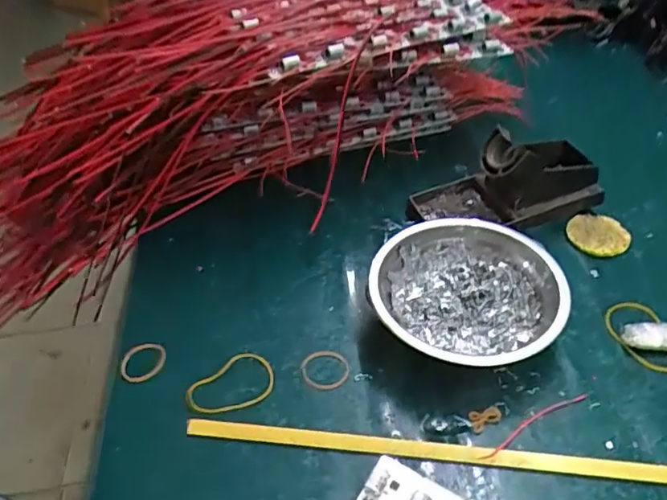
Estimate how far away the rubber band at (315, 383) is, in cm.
36.4
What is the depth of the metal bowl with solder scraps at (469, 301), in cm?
37.6
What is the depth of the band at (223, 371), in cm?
35.8
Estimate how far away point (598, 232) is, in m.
0.436
